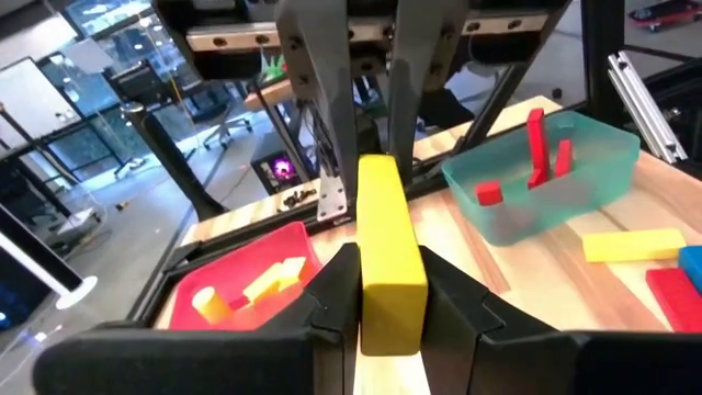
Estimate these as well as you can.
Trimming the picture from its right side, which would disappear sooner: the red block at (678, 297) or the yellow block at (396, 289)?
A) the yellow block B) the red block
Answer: B)
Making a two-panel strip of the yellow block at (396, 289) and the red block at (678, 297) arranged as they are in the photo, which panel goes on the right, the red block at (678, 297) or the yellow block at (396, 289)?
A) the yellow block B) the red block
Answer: B)
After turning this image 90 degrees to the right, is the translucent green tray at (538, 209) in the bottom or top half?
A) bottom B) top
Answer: A)
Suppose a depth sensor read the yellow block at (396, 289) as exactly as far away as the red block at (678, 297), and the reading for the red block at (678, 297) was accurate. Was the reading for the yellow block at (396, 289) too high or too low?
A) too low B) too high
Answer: B)
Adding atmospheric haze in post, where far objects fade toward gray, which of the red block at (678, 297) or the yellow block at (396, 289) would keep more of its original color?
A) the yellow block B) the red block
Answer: A)
